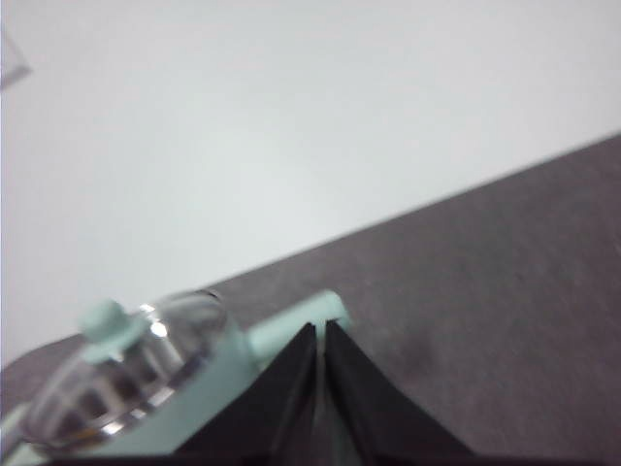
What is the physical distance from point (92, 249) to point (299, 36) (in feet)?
1.881

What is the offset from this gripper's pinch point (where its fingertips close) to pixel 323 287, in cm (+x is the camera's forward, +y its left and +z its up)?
(50.6, -0.7, -5.2)

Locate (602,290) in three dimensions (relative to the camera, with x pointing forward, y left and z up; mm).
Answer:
(385, -248, -52)

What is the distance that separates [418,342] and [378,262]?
20.3cm

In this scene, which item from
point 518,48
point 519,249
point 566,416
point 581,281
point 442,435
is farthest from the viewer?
point 518,48

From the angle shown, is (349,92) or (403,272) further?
(349,92)

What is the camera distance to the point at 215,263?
33.47 inches

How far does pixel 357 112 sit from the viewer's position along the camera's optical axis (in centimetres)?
70.5

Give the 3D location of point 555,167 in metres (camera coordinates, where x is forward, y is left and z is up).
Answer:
(0.653, -0.352, 0.095)

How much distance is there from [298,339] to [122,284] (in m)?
0.889

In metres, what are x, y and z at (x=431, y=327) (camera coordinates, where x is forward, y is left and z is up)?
(0.443, -0.114, -0.097)

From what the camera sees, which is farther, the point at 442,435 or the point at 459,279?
the point at 459,279

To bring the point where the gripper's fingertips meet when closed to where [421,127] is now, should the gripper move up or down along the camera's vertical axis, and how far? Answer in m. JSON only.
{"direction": "up", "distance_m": 0.195}

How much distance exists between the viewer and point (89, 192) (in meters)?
0.824

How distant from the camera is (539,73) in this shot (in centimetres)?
64.2

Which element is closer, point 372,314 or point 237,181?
point 372,314

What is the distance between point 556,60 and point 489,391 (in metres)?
0.515

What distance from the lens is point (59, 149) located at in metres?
0.796

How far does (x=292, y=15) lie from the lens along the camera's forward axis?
66.4 centimetres

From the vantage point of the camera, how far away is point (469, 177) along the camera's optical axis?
71.4 centimetres

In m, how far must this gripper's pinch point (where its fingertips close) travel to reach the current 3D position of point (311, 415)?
0.021

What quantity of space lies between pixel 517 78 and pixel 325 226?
0.381 m

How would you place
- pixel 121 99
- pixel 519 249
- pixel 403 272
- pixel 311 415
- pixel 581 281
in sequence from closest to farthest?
pixel 311 415
pixel 581 281
pixel 519 249
pixel 403 272
pixel 121 99

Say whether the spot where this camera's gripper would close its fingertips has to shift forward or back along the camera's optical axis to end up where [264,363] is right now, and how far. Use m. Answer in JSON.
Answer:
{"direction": "forward", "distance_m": 0.208}

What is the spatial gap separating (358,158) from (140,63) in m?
0.390

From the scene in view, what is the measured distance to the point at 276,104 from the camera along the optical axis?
2.359 ft

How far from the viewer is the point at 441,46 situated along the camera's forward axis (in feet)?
2.131
